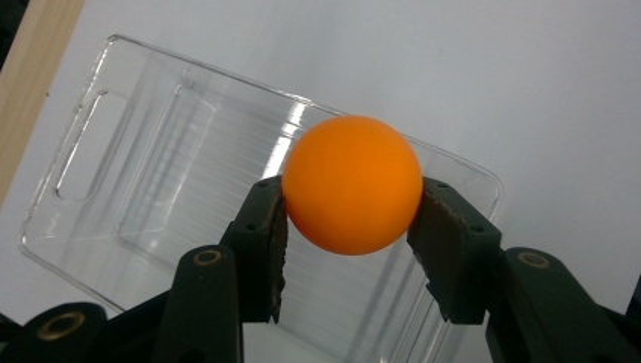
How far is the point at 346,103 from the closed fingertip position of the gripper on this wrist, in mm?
166

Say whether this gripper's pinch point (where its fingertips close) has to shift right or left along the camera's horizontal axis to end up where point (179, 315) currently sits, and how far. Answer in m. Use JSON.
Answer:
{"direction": "left", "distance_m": 0.032}

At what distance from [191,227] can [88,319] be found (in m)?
0.239

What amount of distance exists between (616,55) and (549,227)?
0.425 feet

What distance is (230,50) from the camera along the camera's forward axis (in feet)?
0.938

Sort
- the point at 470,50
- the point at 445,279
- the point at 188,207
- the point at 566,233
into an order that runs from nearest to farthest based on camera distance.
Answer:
1. the point at 445,279
2. the point at 566,233
3. the point at 470,50
4. the point at 188,207

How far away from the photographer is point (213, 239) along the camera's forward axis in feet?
0.902

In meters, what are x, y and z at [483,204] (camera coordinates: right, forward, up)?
(0.119, 0.239, -0.017)

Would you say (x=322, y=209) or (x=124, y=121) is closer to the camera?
(x=322, y=209)

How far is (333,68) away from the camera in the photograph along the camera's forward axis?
10.52 inches

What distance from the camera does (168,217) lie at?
285 mm

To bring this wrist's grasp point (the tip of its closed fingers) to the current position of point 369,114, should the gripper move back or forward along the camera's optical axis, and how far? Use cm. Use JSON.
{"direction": "forward", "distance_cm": 14.5}

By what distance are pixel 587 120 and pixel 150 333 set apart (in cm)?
28.7

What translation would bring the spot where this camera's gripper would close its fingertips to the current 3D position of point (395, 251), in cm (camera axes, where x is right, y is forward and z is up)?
(4.6, 13.2, -4.5)

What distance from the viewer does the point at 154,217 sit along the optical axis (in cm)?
28.8

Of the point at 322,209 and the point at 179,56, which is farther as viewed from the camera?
the point at 179,56

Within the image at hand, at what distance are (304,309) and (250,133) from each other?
0.148 m

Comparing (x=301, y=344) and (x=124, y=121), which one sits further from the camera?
(x=124, y=121)

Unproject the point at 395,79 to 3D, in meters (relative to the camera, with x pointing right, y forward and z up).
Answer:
(0.059, 0.257, 0.080)

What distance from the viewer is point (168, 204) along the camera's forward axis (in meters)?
0.286

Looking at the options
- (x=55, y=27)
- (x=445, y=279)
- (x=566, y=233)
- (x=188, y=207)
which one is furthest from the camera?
(x=55, y=27)

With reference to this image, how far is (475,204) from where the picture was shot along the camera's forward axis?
0.240 metres

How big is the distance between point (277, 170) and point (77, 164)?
0.199 m

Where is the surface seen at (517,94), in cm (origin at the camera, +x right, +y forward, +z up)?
(14.5, 24.0, 6.4)

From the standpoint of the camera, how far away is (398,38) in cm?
25.9

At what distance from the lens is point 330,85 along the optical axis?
26.7cm

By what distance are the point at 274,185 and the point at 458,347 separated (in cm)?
21.7
